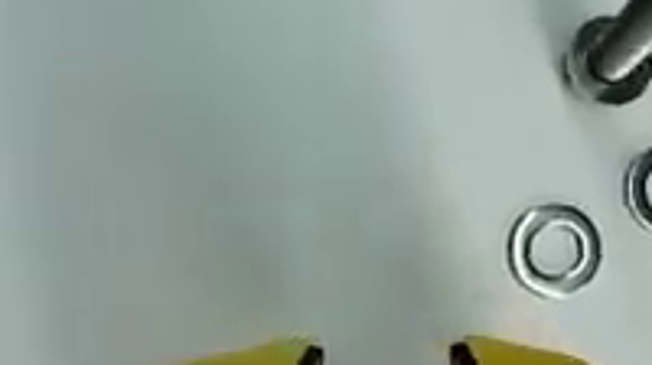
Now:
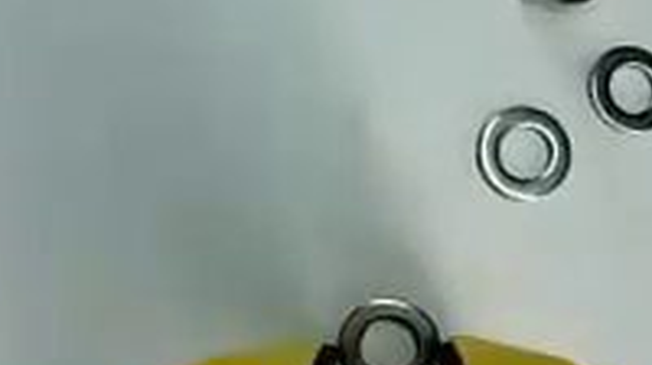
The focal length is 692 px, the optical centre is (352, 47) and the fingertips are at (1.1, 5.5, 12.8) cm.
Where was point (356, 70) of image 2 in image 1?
[394, 146]
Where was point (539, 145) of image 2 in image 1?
[570, 244]
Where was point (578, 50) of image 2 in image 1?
[618, 147]
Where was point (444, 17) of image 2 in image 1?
[487, 103]
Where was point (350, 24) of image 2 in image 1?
[393, 107]
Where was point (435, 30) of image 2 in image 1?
[477, 119]
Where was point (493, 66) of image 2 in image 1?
[532, 158]
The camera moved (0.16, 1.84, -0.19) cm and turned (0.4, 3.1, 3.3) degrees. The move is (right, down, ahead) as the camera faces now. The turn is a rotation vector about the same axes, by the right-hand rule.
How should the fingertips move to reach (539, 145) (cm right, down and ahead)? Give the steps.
Match in image 1: (570, 244)
Lens distortion: too large to triangulate
Depth ≈ 13.8 cm
Right of the camera ≈ 3.9 cm
Down from the camera ≈ 2.0 cm
From the fingertips = (right, down, depth) - fingertips = (3.9, 2.0, 13.8) - (1.1, 5.5, 12.8) = (2.8, -3.5, 1.0) cm
Would the fingertips close on that exact spot? no
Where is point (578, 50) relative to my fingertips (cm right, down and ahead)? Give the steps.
Match in image 1: (618, 147)
Lens distortion: noticeable, but triangulation still works here
With the camera's turn undone = (618, 147) rotated by (-0.4, -3.1, -3.3) degrees = (581, 136)
Disparity in y = 136 - 50 = 86 px
Pixels from centre = 136 - 47 = 89 px
Depth = (focal length * move down - pixels from centre * move ahead) / disparity = (692 * 1.84 - 89 * (-0.19)) / 86 = (1273.28 - (-16.91)) / 86 = 1290.19 / 86 = 15.0 cm
Right of the camera ≈ 5.1 cm
Down from the camera ≈ 0.1 cm
From the fingertips = (right, down, depth) - fingertips = (5.1, 0.1, 15.0) - (1.1, 5.5, 12.8) = (4.0, -5.4, 2.2) cm
Would the fingertips close on that exact spot? no
